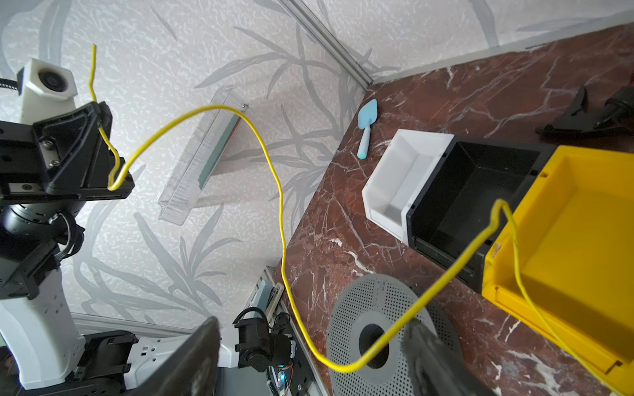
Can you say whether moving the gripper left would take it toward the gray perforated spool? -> No.
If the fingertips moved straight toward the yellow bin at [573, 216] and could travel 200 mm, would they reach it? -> No.
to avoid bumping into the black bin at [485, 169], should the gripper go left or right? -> Left.
